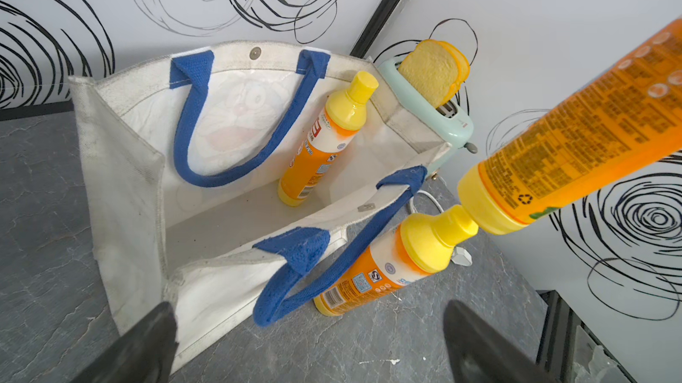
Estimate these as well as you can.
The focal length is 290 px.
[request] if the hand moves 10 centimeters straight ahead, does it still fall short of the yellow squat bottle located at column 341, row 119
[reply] yep
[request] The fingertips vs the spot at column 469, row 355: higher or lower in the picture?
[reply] higher
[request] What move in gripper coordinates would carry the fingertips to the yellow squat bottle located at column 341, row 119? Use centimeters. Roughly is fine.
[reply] 4 to the right, 3 down, 25 forward
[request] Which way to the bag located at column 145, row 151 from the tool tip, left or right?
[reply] left
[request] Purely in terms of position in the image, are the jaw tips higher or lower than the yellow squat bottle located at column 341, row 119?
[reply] lower
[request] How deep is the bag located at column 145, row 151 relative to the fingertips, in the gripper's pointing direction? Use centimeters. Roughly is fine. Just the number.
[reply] 8
